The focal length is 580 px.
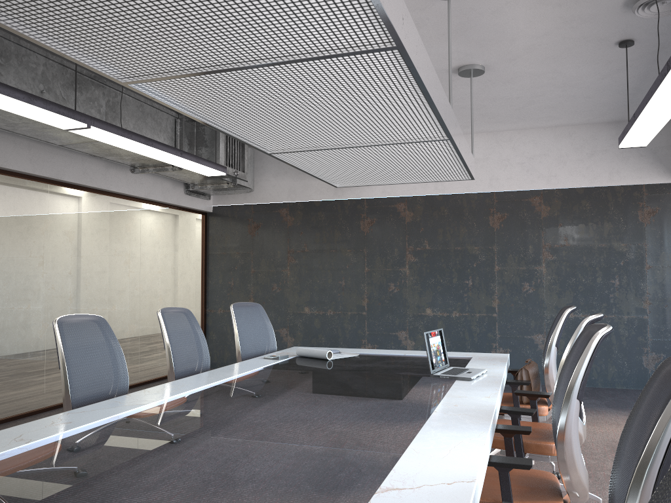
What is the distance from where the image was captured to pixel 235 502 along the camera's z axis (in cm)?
159

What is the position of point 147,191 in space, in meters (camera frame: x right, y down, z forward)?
(-2.46, -0.78, 7.58)

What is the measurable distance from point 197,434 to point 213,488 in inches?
24.8

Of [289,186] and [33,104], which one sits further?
[289,186]

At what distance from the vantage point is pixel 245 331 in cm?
503

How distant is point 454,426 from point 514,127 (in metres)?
6.00

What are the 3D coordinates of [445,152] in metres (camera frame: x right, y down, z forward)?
(0.83, -0.74, 4.36)

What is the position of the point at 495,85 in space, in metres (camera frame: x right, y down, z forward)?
(1.64, -1.71, 5.96)

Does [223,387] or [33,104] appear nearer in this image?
[223,387]

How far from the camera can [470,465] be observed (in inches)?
74.4

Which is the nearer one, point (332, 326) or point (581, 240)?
point (581, 240)

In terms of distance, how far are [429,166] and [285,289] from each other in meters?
4.31

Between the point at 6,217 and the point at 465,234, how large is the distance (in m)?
5.45

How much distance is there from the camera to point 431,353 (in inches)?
144

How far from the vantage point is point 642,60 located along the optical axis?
5.30 metres

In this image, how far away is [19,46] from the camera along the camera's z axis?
14.9 ft

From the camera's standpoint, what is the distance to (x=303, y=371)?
3.89m

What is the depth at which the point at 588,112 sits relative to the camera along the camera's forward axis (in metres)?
6.93

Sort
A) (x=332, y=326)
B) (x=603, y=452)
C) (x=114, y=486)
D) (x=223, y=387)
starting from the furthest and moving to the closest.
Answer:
1. (x=332, y=326)
2. (x=603, y=452)
3. (x=223, y=387)
4. (x=114, y=486)

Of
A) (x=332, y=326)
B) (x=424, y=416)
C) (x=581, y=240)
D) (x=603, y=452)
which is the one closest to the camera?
(x=424, y=416)

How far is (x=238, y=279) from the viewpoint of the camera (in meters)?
8.95

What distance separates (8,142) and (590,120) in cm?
660

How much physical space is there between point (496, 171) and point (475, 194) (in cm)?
40
